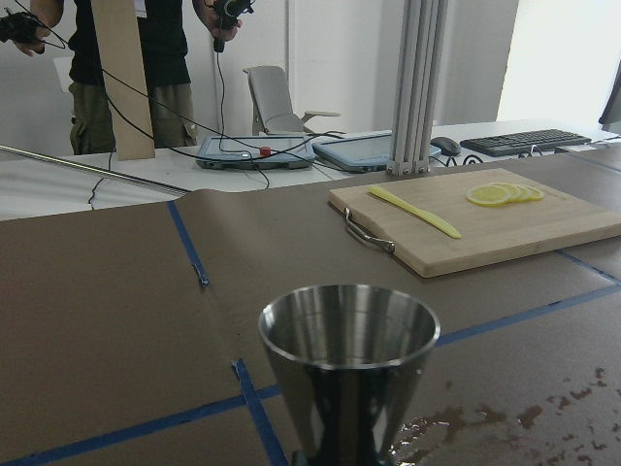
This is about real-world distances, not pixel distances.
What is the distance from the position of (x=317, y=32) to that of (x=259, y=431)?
8.468 ft

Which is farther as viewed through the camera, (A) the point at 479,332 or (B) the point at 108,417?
(A) the point at 479,332

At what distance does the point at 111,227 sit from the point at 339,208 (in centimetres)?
29.6

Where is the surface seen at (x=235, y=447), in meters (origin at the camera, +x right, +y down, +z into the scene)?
(-0.047, 0.132, 0.281)

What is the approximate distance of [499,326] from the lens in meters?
0.399

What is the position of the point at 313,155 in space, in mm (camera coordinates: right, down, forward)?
(8, -202, 1141)

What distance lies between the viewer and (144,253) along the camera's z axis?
0.502 m

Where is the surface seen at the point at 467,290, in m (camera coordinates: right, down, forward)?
(0.156, 0.055, 0.450)

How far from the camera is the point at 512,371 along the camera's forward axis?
1.138 ft

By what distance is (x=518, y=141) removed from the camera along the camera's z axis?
4.504ft

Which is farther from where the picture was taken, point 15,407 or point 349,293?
point 15,407

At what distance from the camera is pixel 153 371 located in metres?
0.339

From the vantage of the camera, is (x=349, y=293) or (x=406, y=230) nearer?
(x=349, y=293)

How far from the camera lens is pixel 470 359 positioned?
0.358 m

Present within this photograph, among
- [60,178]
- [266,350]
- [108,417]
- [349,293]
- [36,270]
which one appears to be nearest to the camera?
[266,350]

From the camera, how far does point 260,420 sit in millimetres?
299

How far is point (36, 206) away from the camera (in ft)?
2.910

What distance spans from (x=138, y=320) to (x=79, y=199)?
0.640 m

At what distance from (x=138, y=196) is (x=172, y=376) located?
694 millimetres

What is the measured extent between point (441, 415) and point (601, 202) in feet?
1.781

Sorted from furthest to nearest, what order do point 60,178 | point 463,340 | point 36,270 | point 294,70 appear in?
point 294,70
point 60,178
point 36,270
point 463,340

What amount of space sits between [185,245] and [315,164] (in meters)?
0.698

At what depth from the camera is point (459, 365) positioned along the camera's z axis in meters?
0.352
